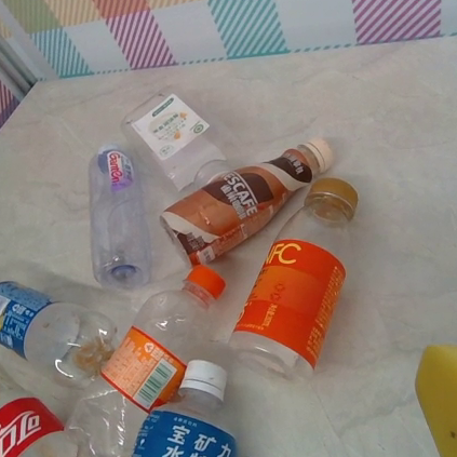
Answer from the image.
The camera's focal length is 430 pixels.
> Taking horizontal pixel position as a number rising toward the right, does the brown-labelled bottle at pixel x=213, y=219 score higher than the orange-label bottle at pixel x=292, y=300?
no
> Is the x-value of the brown-labelled bottle at pixel x=213, y=219 larger than that of the orange-label bottle at pixel x=292, y=300 in the image?
no
> Which of the brown-labelled bottle at pixel x=213, y=219 or the orange NFC bottle at pixel x=280, y=332 leaves more empty space between itself and the top of the image?
the orange NFC bottle
